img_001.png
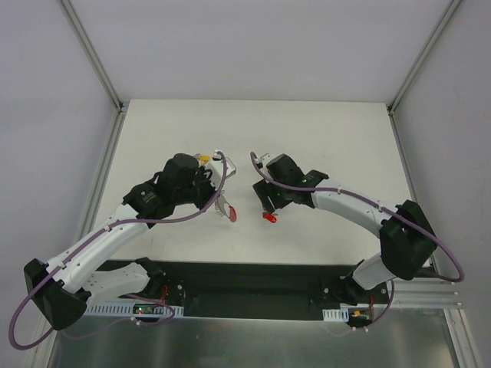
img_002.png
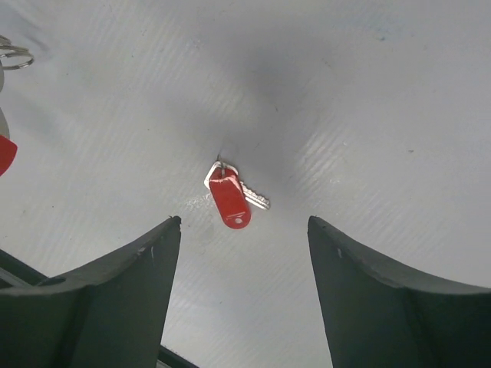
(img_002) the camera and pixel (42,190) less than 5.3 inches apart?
Nope
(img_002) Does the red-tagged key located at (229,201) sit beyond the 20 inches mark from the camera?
Nope
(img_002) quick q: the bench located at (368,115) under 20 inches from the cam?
Yep
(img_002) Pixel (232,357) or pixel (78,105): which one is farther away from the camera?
pixel (232,357)
